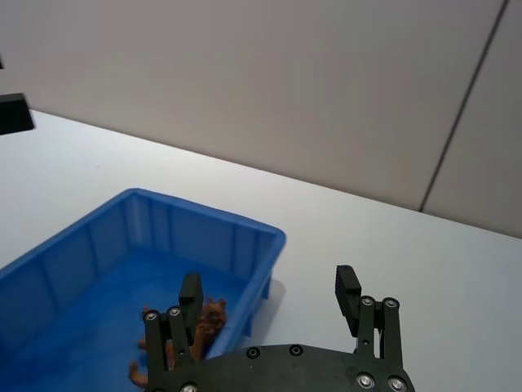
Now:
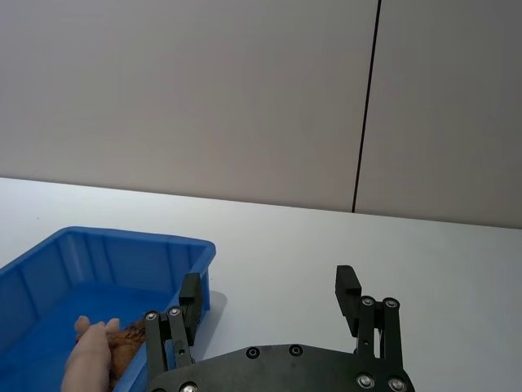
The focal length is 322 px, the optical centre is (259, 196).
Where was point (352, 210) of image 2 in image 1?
[421, 208]
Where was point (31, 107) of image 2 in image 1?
[99, 49]
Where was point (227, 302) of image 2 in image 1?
[286, 293]
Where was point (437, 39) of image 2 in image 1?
out of view
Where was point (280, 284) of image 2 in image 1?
hidden
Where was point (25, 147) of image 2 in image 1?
[89, 90]
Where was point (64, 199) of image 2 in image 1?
[123, 150]
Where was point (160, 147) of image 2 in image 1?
[224, 109]
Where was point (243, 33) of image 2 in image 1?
out of view
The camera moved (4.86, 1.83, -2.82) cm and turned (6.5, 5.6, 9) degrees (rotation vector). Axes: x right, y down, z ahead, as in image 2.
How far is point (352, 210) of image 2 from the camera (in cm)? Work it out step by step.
In image 1: (421, 208)
Lens distortion: small
Corrected for the turn = (421, 208) rotated by (-6.5, -5.6, -9) degrees = (387, 221)
Shift in x = 387 - 352 = 35 px
Pixels from centre = 387 - 259 = 128 px
Depth = (focal length * move right - pixels from centre * move ahead) / shift = (322 * 4.86 - 128 * (-2.82)) / 35 = (1564.92 - (-360.96)) / 35 = 1925.88 / 35 = 55.0 cm
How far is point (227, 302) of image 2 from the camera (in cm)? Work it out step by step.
In image 1: (286, 293)
Lens distortion: small
Corrected for the turn = (286, 293) rotated by (-6.5, -5.6, -9) degrees = (273, 330)
Shift in x = 273 - 227 = 46 px
Pixels from centre = 273 - 259 = 14 px
Depth = (focal length * move right - pixels from centre * move ahead) / shift = (322 * 4.86 - 14 * (-2.82)) / 46 = (1564.92 - (-39.48)) / 46 = 1604.4 / 46 = 34.9 cm
